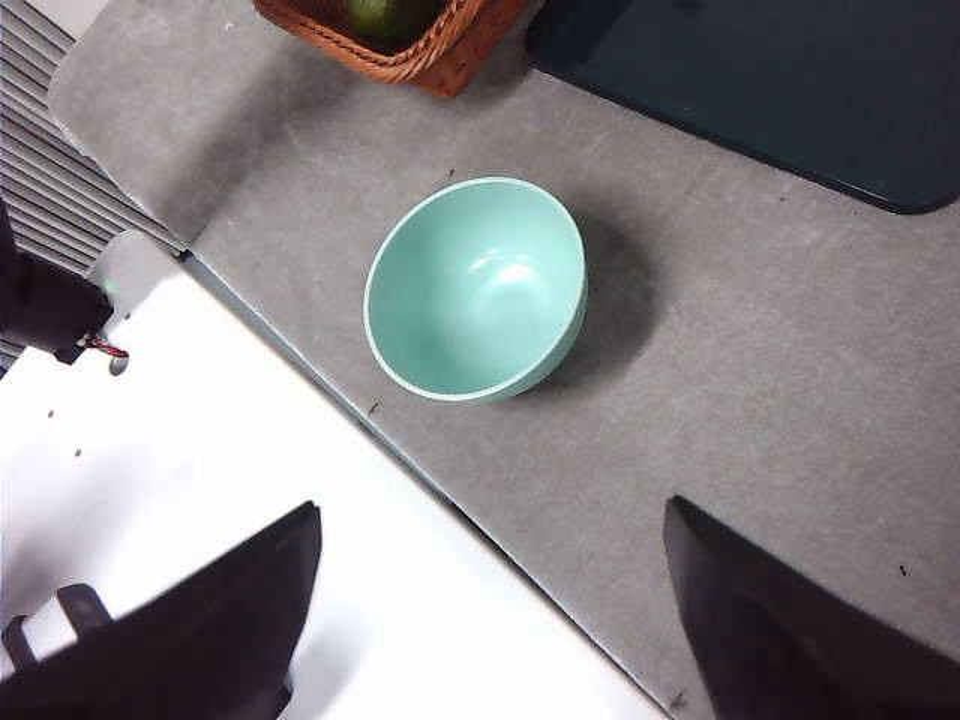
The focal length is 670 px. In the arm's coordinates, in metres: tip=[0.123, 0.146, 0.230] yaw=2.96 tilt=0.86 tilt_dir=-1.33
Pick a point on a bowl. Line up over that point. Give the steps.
Bowl: at (476, 290)
Going straight down, the gripper lands at: (695, 594)
Error right in the picture ≈ -0.103 m
Error up in the picture ≈ 0.166 m
Picture right, in the arm's axes = (cos(yaw), sin(yaw)) = (cos(2.96), sin(2.96)) = (-0.984, 0.181)
Picture up, in the arm's axes = (-sin(yaw), cos(yaw)) = (-0.181, -0.984)
Move = error right * picture right + error up * picture up = -0.103 * (-0.984, 0.181) + 0.166 * (-0.181, -0.984) = (0.071, -0.182) m
Goal = tip + move = (0.123, 0.146) + (0.071, -0.182) = (0.194, -0.036) m
Length of the move = sqrt(0.071^2 + (-0.182)^2) = 0.195 m
Lined up before moving (within 0.02 m)? 0.195 >= 0.02, so no
